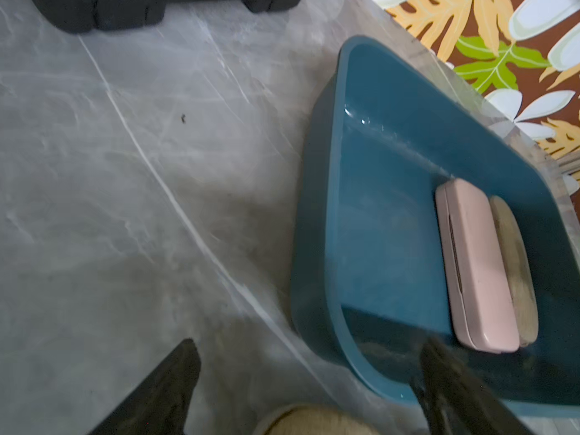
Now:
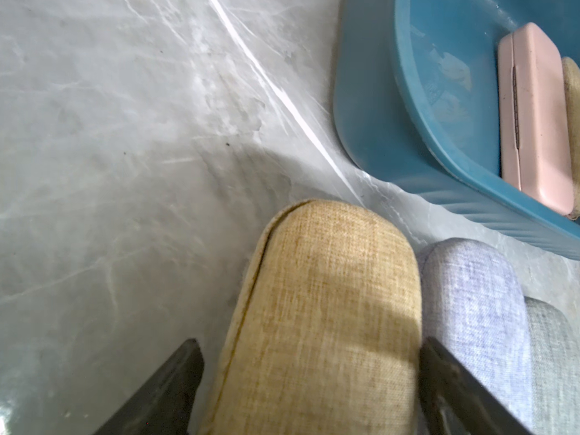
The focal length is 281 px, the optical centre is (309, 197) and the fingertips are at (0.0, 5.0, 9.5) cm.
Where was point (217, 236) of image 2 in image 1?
out of view
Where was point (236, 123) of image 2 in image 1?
[199, 330]
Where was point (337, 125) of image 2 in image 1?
[291, 311]
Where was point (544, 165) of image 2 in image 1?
[485, 311]
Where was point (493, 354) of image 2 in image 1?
out of view
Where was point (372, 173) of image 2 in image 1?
[325, 360]
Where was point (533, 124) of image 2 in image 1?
[470, 272]
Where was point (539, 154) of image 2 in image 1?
[480, 301]
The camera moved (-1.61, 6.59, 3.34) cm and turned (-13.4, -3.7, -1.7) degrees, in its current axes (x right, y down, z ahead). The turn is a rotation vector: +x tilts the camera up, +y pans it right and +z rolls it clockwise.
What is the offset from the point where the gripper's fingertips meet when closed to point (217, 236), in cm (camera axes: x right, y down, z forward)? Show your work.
In image 1: out of view, so can't triangulate
Estimated depth ≈ 13.2 cm
Right of the camera = (x − centre x) × depth ÷ focal length = (217 − 309) × 13.2 ÷ 281 = -4.3 cm
Down from the camera = (y − centre y) × depth ÷ focal length = (236 − 197) × 13.2 ÷ 281 = 1.8 cm
From the fingertips = (right, down, depth) − fingertips = (-4.3, 1.8, 13.2) − (0.0, 5.0, 9.5) = (-4.3, -3.2, 3.7) cm
Between the fingers? no
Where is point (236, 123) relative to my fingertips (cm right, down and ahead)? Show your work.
In image 1: (199, 330)
Lens distortion: small, but non-square pixels can throw off triangulation
Estimated depth ≈ 14.4 cm
Right of the camera ≈ -3.7 cm
Down from the camera ≈ -3.5 cm
From the fingertips = (right, down, depth) − fingertips = (-3.7, -3.5, 14.4) − (0.0, 5.0, 9.5) = (-3.7, -8.5, 4.9) cm
Between the fingers? no
